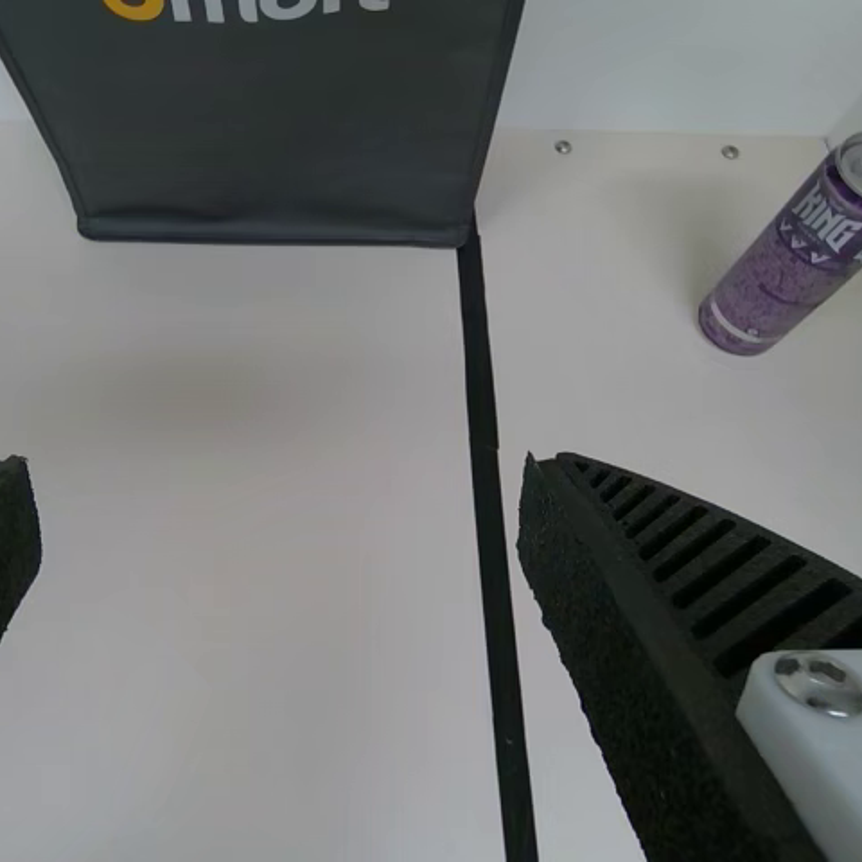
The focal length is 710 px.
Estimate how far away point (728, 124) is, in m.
0.582
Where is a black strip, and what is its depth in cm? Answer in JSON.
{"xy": [487, 467], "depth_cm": 46.5}
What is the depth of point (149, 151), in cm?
46.6
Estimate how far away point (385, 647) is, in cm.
41.7
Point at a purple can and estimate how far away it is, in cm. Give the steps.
Location: (789, 270)
Endpoints: (777, 216), (850, 277)
Size in pixels = √((850 - 777)² + (277 - 216)²) = 95 px
True size ≈ 5.5 cm
Distance from the camera = focal length · true size / size in pixels = 710 · 5.5 / 95 = 41.1 cm
